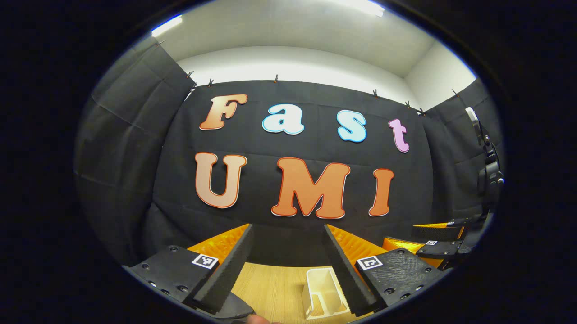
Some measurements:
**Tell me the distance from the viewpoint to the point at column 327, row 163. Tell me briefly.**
29.2 inches.

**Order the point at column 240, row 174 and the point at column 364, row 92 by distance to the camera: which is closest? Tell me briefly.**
The point at column 240, row 174.

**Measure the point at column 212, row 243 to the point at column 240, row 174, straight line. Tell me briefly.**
About 25.4 inches.

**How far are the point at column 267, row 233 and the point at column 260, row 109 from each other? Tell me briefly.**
Just about 31.2 inches.

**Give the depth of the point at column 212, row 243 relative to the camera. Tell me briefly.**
Approximately 3.6 inches.

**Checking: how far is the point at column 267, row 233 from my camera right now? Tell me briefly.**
About 26.9 inches.

